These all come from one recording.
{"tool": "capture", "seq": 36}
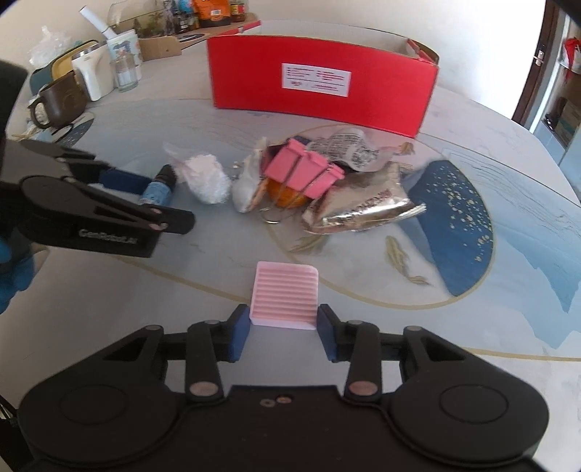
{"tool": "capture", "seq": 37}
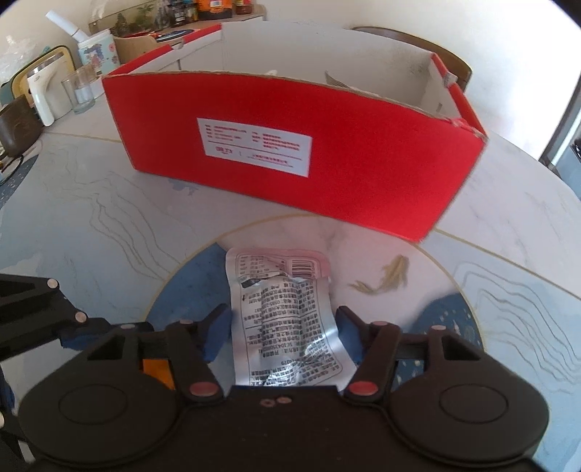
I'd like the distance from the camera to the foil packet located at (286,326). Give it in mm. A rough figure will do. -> Somewhere near 138 mm.
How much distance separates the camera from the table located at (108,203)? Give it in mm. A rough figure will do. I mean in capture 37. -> Its depth is about 223 mm.
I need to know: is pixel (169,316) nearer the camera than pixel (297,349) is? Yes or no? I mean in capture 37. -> no
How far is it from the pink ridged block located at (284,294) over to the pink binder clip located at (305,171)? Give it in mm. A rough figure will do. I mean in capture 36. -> Roughly 87 mm.
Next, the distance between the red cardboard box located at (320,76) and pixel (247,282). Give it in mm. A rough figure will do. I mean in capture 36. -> 251 mm or so.
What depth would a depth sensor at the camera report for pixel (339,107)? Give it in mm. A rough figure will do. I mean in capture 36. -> Estimated at 302 mm.
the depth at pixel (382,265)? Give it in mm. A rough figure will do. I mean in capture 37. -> Maybe 191 mm.
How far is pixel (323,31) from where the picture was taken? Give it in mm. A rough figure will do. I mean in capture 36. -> Estimated at 367 mm.
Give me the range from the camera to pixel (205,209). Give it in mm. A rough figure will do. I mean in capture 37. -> Close to 218 mm.
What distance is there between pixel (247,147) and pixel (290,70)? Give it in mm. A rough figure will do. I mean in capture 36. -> I get 112 mm.
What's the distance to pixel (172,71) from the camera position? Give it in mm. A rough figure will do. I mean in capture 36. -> Around 491 mm.
